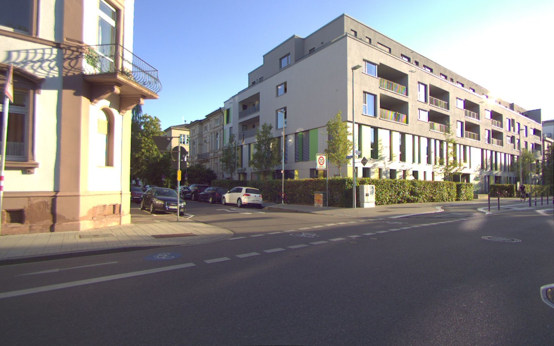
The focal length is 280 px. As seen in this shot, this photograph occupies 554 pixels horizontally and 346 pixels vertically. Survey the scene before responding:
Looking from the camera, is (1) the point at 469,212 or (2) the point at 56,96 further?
(1) the point at 469,212

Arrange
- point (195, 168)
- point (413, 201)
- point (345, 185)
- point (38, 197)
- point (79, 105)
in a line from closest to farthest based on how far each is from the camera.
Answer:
point (38, 197), point (79, 105), point (345, 185), point (413, 201), point (195, 168)

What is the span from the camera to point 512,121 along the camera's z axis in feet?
167

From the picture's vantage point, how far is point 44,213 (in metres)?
8.26

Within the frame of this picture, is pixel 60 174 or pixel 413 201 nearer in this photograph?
pixel 60 174

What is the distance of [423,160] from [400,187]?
12823mm

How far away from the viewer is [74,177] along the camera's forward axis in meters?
8.72

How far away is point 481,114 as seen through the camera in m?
42.3

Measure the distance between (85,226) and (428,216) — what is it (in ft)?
43.0

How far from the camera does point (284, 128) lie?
102 feet

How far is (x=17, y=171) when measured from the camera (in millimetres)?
7998

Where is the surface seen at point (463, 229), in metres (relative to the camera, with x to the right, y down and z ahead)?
(5.70, 1.61, 8.78)

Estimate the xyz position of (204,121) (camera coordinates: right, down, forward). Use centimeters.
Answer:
(-1375, -950, 5247)

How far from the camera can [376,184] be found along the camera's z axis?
66.5 ft

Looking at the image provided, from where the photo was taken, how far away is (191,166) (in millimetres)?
43258

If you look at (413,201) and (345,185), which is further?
(413,201)

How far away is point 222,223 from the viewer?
10.9 m

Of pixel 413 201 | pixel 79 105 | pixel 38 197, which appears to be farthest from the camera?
pixel 413 201

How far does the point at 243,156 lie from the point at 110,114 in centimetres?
2864

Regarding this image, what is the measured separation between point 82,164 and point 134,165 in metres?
62.4

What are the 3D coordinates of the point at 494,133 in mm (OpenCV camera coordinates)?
(35889, -6628, 47330)

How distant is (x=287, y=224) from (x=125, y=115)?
7.33 meters

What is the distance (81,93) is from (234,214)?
7.45 m
